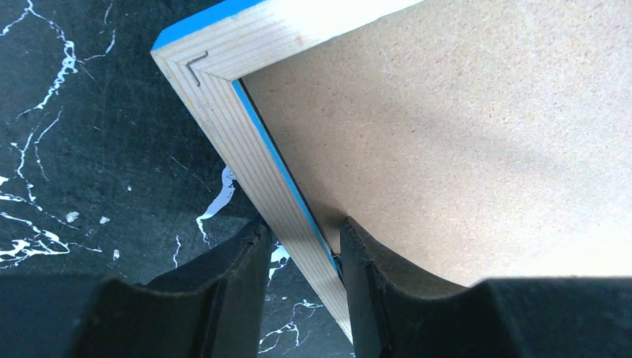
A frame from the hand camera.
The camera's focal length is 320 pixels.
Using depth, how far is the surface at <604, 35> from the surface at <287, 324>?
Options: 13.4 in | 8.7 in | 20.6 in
8.7 in
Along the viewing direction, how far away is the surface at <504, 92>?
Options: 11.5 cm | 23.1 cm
11.5 cm
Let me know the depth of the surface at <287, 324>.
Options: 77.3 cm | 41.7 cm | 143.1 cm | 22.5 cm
22.5 cm
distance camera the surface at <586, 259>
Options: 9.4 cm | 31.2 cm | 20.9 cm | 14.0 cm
20.9 cm
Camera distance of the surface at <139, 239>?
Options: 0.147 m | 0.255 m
0.147 m
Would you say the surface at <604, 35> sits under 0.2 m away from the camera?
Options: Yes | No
Yes
